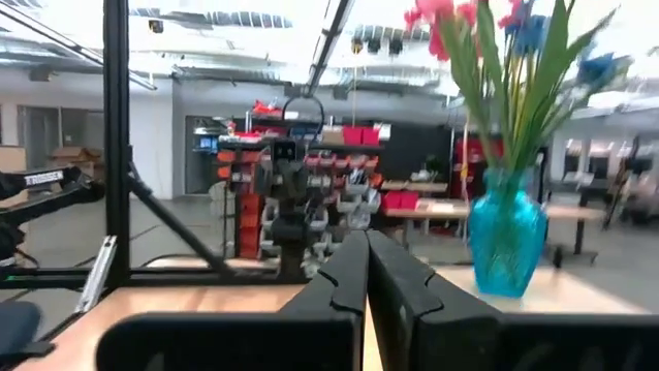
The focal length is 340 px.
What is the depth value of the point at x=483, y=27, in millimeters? 304 millimeters, roughly.
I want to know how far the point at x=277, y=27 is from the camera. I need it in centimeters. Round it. Estimated at 415 centimeters.
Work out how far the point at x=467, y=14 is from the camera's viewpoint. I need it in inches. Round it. I'd estimate 13 inches.
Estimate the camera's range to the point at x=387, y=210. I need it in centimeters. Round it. The camera is 241 centimeters from the point at x=387, y=210.
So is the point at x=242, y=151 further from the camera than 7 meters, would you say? No
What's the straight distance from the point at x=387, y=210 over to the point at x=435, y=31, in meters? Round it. About 2.10 meters apart.
